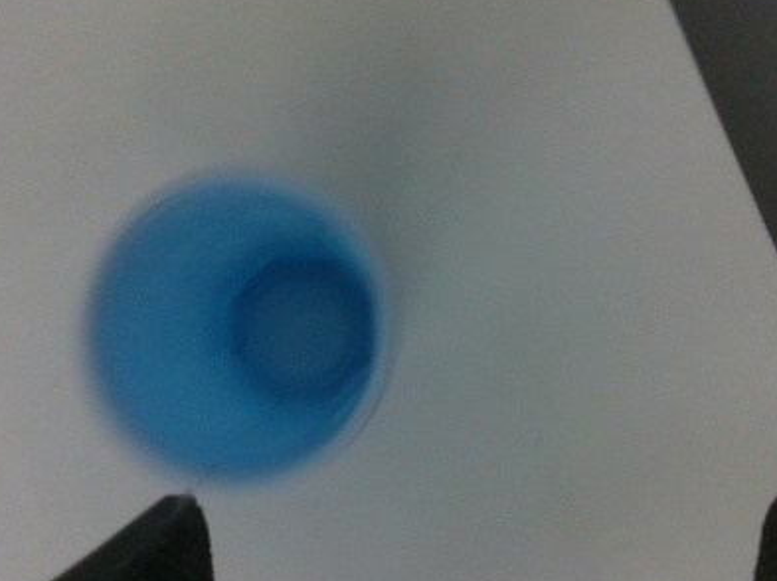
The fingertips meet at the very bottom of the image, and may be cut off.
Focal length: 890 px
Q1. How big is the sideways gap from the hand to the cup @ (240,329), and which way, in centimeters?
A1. left 6.4

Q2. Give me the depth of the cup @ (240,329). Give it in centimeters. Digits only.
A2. 26.7

